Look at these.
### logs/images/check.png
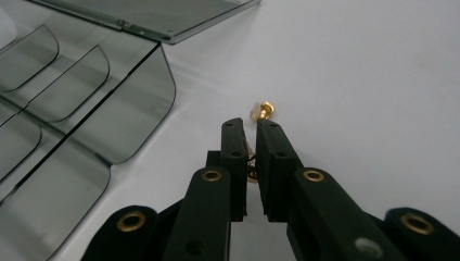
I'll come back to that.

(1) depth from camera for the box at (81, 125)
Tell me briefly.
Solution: About 15.0 centimeters from the camera.
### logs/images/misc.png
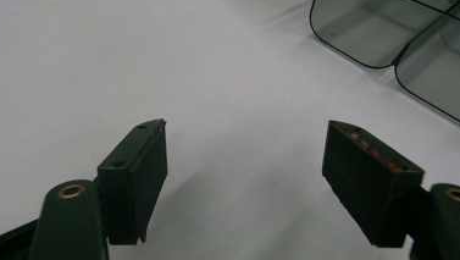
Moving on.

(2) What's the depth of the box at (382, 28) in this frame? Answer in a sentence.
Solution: The box at (382, 28) sits about 13.8 centimeters away.
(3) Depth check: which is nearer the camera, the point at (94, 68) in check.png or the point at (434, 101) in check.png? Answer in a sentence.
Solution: I'd say the point at (434, 101) in check.png.
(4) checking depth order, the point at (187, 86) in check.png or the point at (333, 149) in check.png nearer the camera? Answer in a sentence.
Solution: The closer one is the point at (333, 149) in check.png.
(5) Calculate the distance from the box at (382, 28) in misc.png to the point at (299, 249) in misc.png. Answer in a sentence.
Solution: I'd say 11.7 centimeters.
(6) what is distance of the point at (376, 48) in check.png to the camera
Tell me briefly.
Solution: 16.5 centimeters.
